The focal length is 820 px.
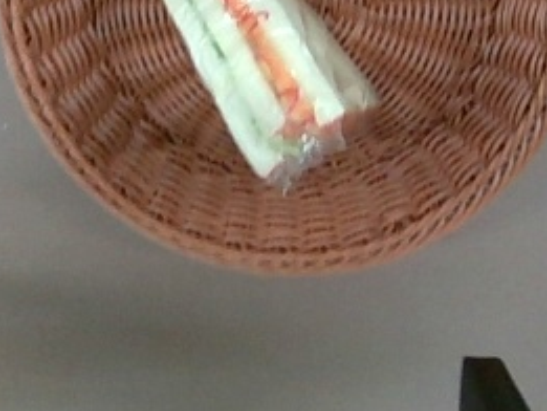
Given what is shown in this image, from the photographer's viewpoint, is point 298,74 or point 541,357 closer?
point 298,74

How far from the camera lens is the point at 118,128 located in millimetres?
456

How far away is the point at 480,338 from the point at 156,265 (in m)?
0.214

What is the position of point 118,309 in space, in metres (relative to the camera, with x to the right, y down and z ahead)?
(-0.100, 0.066, 0.541)

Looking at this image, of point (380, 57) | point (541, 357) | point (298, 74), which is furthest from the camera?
point (541, 357)

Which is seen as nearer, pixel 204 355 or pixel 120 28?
pixel 120 28

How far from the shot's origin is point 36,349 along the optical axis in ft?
1.831

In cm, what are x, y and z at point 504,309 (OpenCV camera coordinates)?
(14.7, 6.5, 52.5)

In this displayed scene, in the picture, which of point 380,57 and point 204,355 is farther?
point 204,355

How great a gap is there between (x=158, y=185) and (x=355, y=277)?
0.143 metres

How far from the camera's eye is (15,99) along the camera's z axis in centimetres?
48.1

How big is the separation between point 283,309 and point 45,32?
0.231 metres

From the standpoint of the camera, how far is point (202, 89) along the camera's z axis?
456 mm

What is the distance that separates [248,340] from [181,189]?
13.2 cm

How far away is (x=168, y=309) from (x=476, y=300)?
0.197 m

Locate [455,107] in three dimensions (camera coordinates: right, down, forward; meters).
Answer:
(0.102, -0.055, 0.449)

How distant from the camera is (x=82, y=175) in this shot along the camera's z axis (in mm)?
444

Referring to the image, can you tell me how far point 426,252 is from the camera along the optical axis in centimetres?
51.0

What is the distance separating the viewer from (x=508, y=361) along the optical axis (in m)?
0.542

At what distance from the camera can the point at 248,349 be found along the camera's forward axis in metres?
0.549

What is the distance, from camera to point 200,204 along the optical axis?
1.524 ft

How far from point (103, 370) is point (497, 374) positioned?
0.456 meters

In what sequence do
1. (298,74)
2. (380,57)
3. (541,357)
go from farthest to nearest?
(541,357) → (380,57) → (298,74)
